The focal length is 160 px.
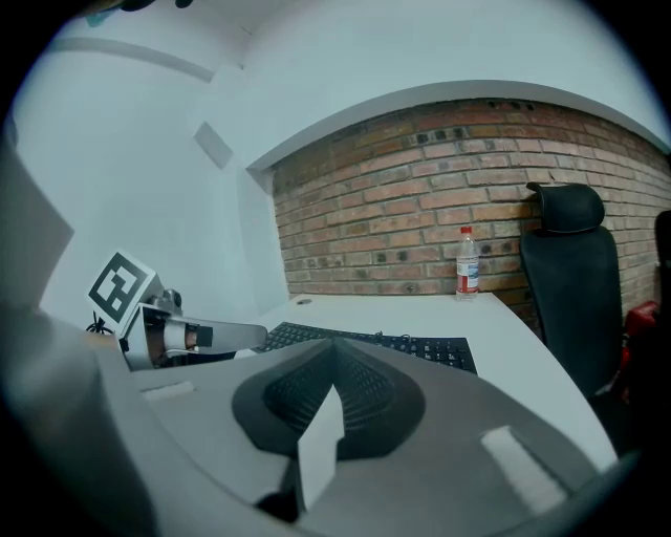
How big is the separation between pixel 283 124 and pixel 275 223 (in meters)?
0.509

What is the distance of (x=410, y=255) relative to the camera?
573 mm

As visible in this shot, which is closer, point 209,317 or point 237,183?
point 209,317

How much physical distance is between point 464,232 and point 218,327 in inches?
24.08

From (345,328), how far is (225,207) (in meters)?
0.798

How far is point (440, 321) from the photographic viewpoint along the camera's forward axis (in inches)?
15.15

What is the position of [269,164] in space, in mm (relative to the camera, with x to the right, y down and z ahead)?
(-354, -552, 727)

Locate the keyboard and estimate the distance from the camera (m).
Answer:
(430, 350), 0.252 m

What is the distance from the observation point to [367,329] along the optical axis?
0.426 meters

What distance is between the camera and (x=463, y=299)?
433mm

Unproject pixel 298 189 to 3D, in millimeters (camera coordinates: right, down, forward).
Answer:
(-194, -399, 754)

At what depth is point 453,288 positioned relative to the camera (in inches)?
20.30

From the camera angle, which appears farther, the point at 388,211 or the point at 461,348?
the point at 388,211

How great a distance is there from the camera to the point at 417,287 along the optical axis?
0.579m

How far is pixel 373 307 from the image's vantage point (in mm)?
557

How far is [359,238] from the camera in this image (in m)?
0.657

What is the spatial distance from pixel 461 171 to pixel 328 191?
0.548 meters
